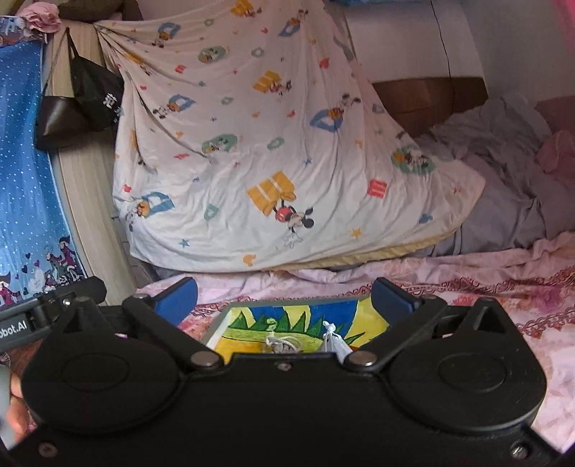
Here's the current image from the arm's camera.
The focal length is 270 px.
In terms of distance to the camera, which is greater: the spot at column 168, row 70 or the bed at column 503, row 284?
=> spot at column 168, row 70
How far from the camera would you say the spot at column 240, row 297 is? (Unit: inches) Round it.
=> 23
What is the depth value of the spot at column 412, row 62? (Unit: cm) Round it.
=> 105
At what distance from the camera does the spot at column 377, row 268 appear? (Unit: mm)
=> 515
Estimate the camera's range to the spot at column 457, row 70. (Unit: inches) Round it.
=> 39
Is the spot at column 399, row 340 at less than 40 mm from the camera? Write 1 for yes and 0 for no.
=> 0
